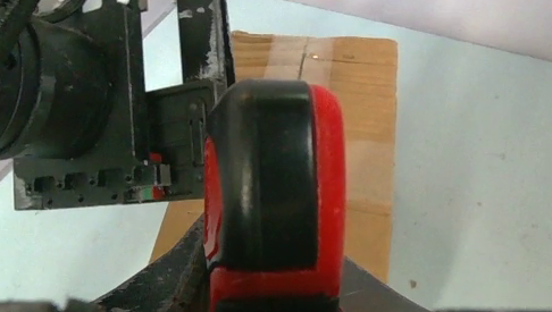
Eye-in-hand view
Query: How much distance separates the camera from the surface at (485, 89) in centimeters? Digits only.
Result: 61.9
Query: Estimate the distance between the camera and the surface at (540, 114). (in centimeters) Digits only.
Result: 58.5
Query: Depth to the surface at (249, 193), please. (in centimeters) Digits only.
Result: 7.4
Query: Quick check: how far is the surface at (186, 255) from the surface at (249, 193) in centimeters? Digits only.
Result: 3.9
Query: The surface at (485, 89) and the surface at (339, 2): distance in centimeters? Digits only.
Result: 25.4
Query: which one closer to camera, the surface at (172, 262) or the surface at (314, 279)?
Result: surface at (314, 279)
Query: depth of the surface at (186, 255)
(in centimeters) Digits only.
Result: 10.6
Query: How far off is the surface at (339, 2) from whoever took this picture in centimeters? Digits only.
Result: 74.2
